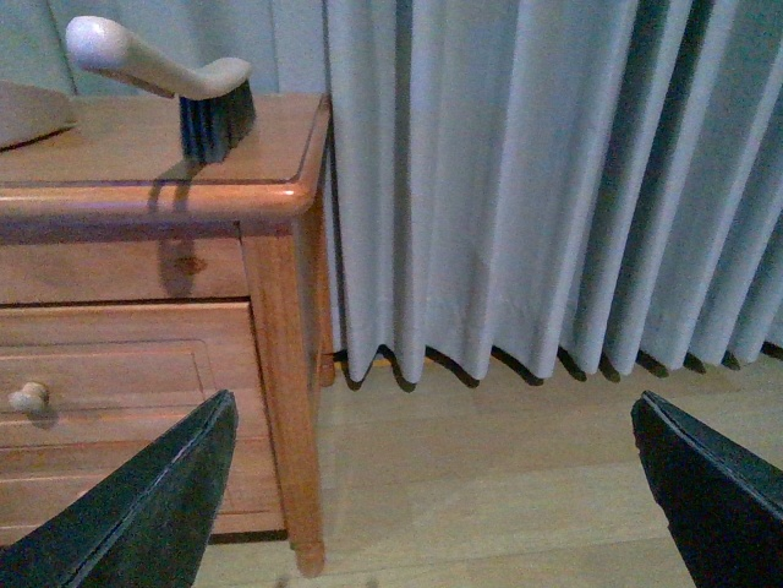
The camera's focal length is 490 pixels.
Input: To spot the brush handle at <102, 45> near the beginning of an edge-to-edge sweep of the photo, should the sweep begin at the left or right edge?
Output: left
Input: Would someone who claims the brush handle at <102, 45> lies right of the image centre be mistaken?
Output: yes
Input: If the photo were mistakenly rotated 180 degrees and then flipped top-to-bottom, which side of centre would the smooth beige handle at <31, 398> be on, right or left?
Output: right
